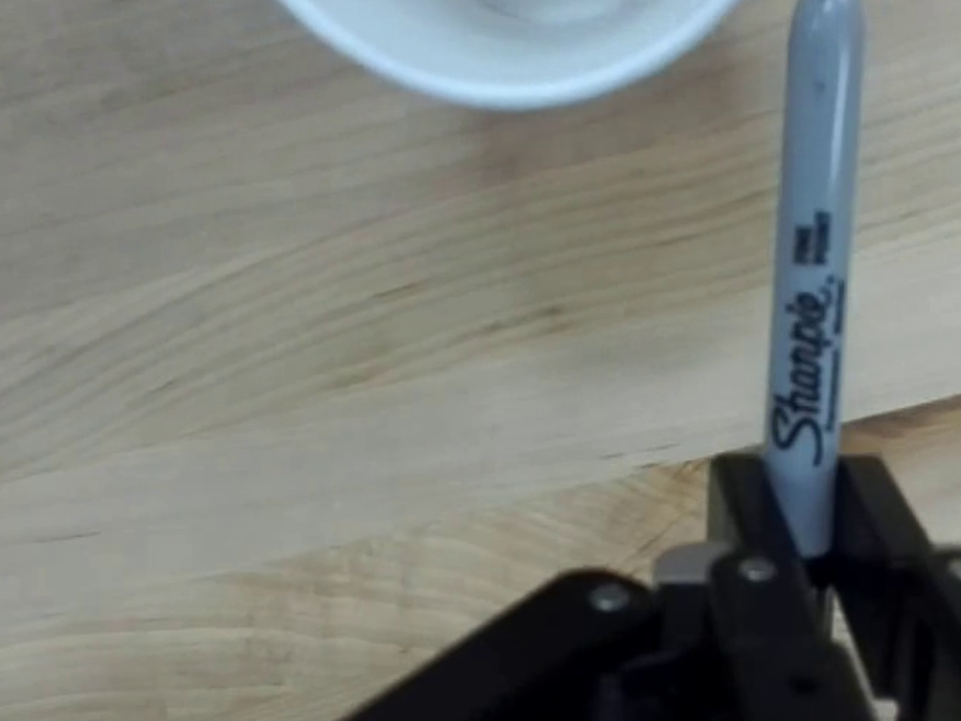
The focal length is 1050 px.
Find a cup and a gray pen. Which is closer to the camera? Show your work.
Cup: pixel (513, 3), depth ~ 24.6 cm
Gray pen: pixel (800, 451), depth ~ 15.9 cm
Comparison: 15.9 < 24.6
Answer: gray pen
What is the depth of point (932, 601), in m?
0.123
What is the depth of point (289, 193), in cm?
26.6
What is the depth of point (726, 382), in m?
0.281
